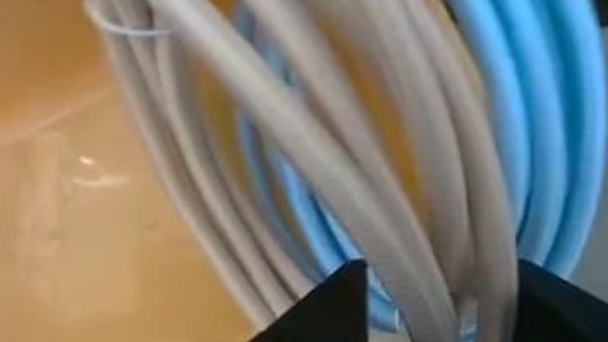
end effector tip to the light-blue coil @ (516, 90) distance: 0.04 m
